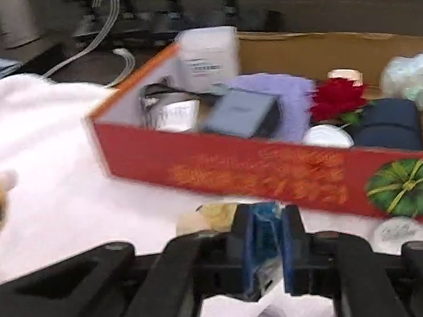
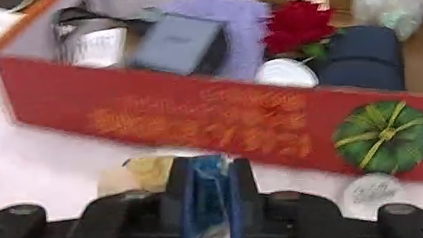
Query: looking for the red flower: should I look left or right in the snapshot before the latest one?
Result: right
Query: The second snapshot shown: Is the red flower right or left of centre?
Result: right
